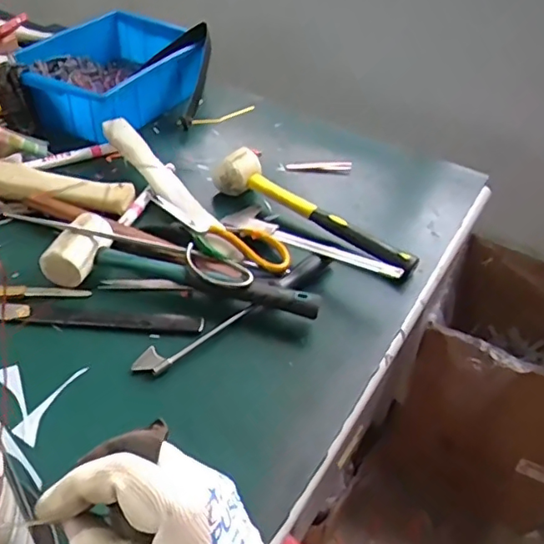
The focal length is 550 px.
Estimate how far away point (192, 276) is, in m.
0.539
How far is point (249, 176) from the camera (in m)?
0.649
